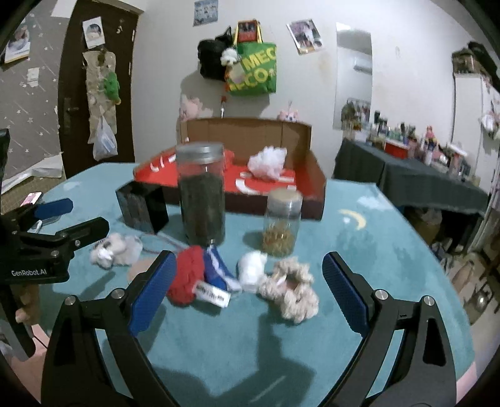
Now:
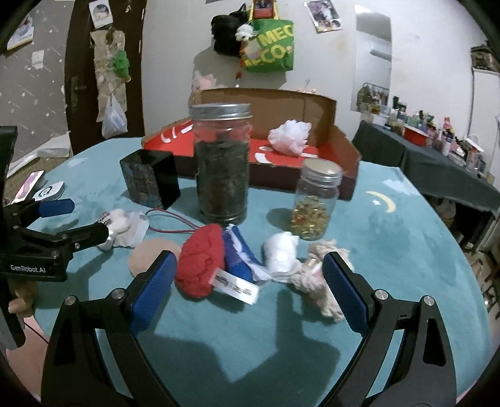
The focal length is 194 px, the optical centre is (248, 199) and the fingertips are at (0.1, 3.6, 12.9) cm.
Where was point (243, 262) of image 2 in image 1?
[219, 277]
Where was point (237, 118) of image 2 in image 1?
[212, 160]
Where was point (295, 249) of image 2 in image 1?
[263, 265]
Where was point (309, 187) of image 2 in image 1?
[273, 215]
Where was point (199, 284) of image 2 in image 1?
[184, 293]
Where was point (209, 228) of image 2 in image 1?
[193, 249]
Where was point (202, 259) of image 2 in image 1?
[186, 273]
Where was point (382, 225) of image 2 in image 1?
[350, 242]
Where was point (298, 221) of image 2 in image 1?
[267, 242]
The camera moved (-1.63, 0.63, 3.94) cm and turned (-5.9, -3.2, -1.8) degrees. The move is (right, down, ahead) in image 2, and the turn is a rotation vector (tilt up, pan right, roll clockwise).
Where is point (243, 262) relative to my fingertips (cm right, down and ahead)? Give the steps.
Match in image 1: (219, 277)
Lens distortion: too large to triangulate
Estimated depth ~ 15.1 cm
Right of the camera ~ -0.4 cm
Down from the camera ~ 5.1 cm
From the fingertips = (right, down, depth) - fingertips = (-0.4, 5.1, 15.1) - (0.1, 3.6, 12.9) = (-0.5, 1.5, 2.2) cm
Would closing now pinch that exact spot? no
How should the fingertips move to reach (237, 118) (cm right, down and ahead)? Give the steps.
Match in image 1: (212, 160)
Lens distortion: too large to triangulate
Estimated depth ~ 15.2 cm
Right of the camera ~ -1.0 cm
Down from the camera ~ -6.8 cm
From the fingertips = (right, down, depth) - fingertips = (-1.0, -6.8, 15.2) - (0.1, 3.6, 12.9) = (-1.1, -10.4, 2.3) cm
Would closing now pinch that exact spot? no
